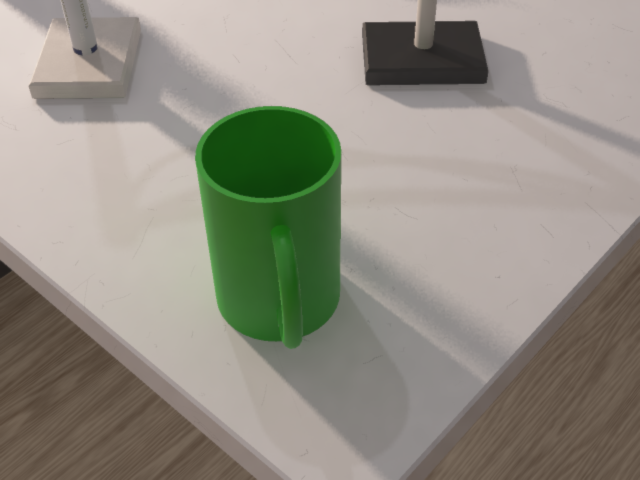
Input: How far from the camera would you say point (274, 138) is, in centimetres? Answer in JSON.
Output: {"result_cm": 47.6}
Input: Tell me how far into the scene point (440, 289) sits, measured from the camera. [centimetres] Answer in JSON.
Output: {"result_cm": 51.8}
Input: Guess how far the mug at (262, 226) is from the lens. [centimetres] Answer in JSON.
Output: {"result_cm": 42.6}
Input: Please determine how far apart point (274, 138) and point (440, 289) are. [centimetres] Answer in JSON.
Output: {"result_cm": 13.4}
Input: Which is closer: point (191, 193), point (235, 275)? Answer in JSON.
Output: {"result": "point (235, 275)"}
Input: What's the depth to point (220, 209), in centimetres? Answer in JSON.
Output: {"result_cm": 42.9}
